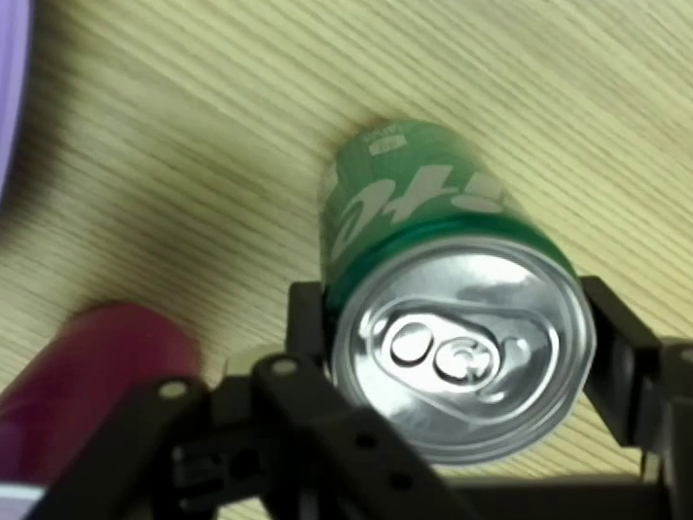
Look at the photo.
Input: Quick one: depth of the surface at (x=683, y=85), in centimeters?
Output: ~24 cm.
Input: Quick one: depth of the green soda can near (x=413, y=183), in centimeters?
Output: ~17 cm.
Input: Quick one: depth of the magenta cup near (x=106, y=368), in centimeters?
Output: ~21 cm.
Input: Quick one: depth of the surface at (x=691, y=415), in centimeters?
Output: ~10 cm.
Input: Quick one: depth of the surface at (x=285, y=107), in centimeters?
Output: ~23 cm.
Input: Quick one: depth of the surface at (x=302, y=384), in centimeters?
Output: ~12 cm.
